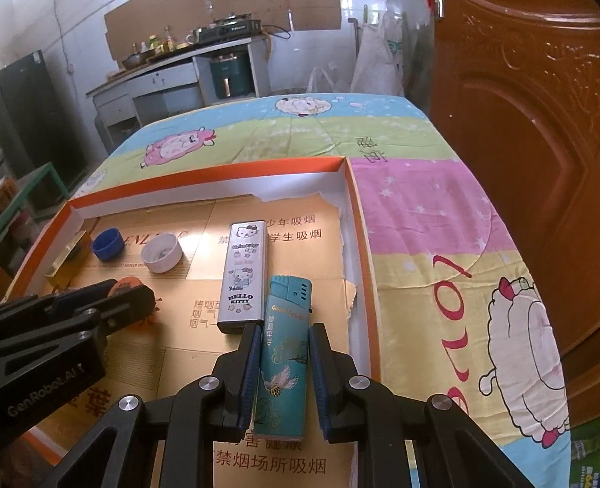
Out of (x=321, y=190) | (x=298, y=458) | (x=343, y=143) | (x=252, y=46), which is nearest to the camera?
(x=298, y=458)

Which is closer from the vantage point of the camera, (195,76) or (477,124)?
(477,124)

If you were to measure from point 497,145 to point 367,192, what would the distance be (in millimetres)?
494

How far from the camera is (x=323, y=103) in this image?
0.391 metres

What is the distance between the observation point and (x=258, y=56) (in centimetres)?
128.6

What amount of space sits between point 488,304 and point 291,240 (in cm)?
13.9

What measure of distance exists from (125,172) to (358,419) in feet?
1.285

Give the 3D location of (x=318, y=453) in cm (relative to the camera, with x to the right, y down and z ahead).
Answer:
(1.0, 9.3, 9.4)

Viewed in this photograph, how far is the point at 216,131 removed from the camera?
0.350 m

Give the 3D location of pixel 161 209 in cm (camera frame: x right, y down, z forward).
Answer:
(-12.7, -3.3, 22.4)

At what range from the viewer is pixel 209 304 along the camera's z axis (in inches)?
5.93

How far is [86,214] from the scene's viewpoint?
0.232 metres

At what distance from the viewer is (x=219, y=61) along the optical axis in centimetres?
127.6

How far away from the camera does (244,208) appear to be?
0.210m

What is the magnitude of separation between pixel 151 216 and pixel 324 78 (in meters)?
1.083

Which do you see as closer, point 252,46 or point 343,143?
point 343,143

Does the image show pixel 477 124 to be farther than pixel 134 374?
Yes

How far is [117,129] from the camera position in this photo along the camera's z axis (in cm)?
150.0

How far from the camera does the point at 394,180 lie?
22.9 centimetres

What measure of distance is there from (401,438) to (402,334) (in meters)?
0.087

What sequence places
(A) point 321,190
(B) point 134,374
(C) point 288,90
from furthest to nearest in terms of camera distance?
1. (C) point 288,90
2. (A) point 321,190
3. (B) point 134,374

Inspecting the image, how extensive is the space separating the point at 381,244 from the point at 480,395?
117mm

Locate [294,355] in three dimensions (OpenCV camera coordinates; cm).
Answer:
(-0.2, 5.0, 11.4)
